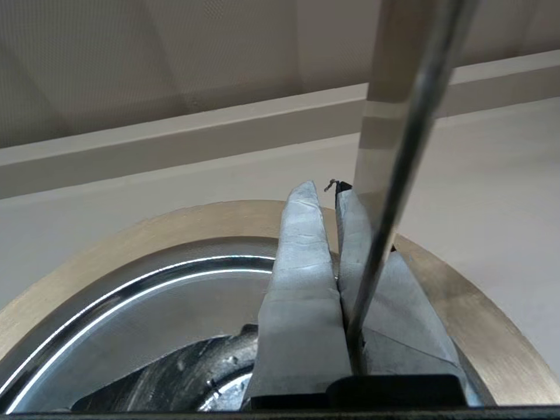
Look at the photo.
Question: Give me the depth of the lid @ column 157, row 291.
Answer: About 192 millimetres

Question: Give me the depth of the surface at column 58, row 337.
Answer: About 181 millimetres

Question: How much farther off is the surface at column 240, row 175 than the surface at column 237, row 262?
Answer: About 37 millimetres

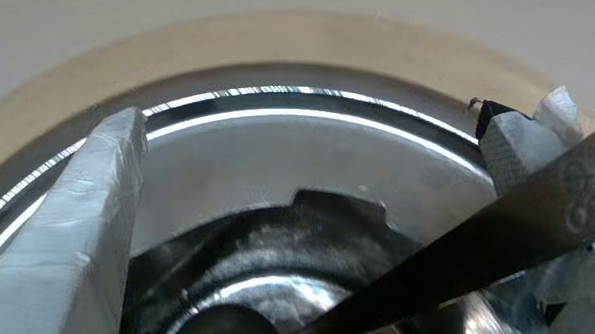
Question: Give me the depth of the shiny lid @ column 272, row 161.
Answer: About 170 millimetres

Question: Give me the depth of the surface at column 185, row 83.
Answer: About 175 millimetres

